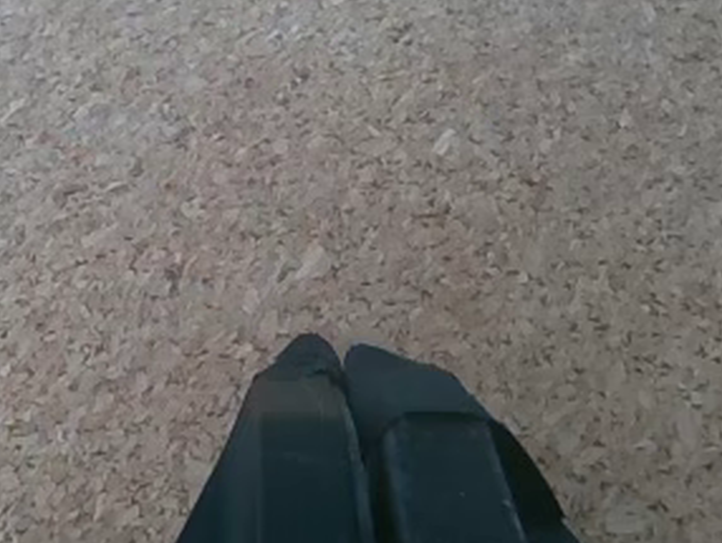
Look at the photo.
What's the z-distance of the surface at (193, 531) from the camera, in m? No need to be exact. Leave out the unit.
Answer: 0.08
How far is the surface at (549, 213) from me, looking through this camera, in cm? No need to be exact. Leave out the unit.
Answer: 12
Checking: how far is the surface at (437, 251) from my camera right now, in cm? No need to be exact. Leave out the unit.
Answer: 12
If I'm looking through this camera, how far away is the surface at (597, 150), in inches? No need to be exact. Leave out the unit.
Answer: 5
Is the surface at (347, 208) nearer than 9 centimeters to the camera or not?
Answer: no
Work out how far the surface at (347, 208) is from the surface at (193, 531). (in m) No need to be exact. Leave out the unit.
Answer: 0.06
